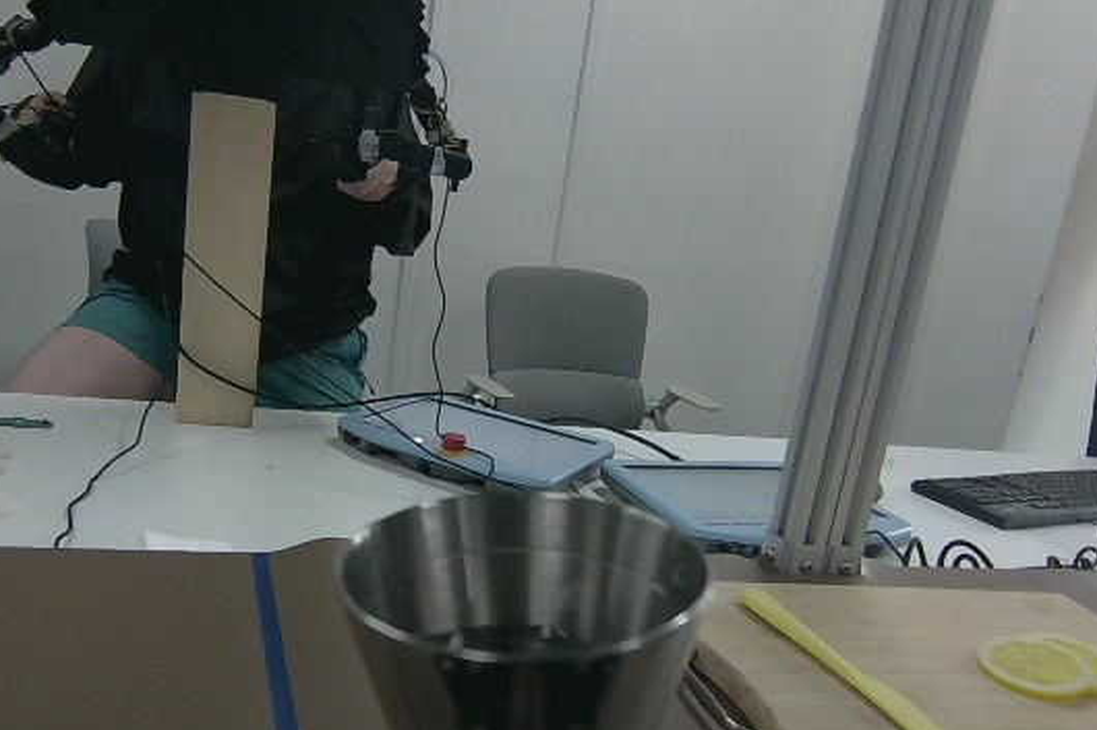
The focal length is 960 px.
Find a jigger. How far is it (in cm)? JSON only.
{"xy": [541, 681], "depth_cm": 17.8}
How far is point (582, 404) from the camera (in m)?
2.299
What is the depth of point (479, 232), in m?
2.557
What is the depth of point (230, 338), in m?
1.168
